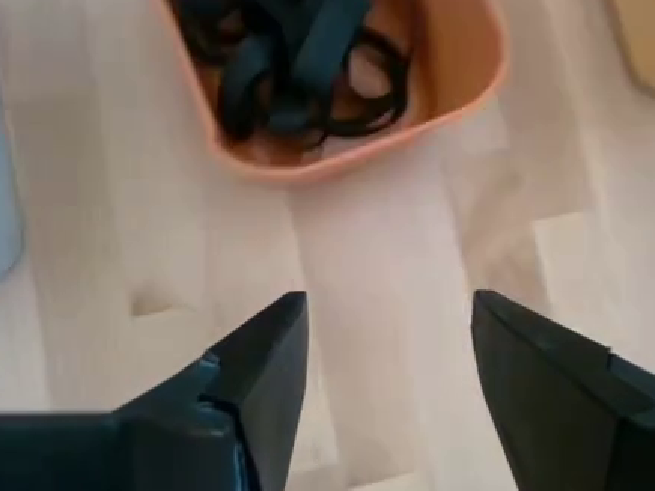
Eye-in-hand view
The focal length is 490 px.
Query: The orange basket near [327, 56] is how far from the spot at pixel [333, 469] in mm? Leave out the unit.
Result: 214
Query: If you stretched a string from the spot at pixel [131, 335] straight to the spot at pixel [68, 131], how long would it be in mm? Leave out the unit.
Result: 119
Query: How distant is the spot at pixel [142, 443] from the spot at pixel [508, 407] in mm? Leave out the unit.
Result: 71
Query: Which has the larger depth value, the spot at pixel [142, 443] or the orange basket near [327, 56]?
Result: orange basket near [327, 56]
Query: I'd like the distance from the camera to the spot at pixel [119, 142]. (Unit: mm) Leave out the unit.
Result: 277
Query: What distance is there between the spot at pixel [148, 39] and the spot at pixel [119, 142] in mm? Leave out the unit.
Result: 63
